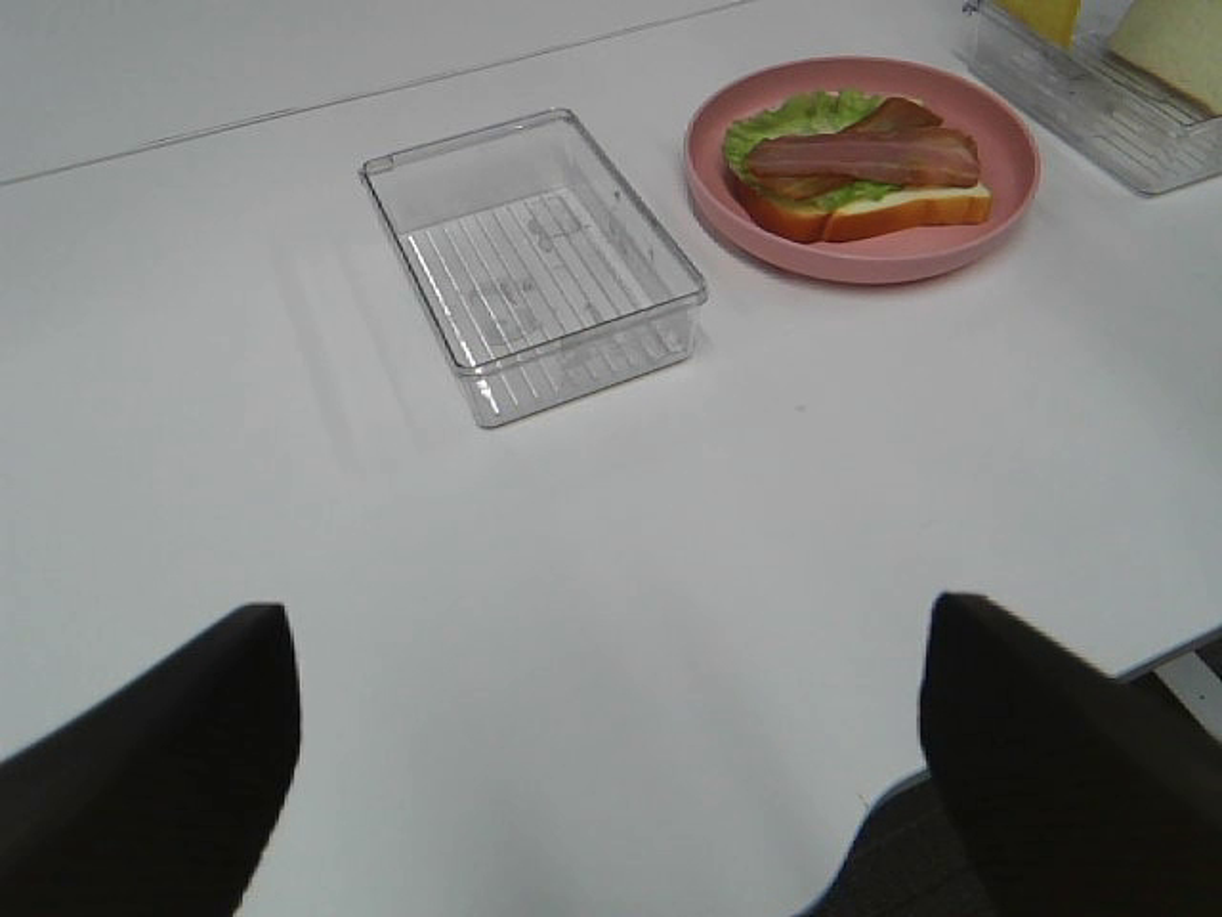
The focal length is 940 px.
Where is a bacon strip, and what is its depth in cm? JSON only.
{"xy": [909, 153], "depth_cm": 55.4}
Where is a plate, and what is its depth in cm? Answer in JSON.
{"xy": [919, 253], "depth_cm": 54.8}
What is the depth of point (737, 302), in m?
0.53
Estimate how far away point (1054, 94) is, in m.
0.62
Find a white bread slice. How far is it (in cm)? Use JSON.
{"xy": [1169, 39], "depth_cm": 64.0}
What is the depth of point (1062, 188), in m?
0.59
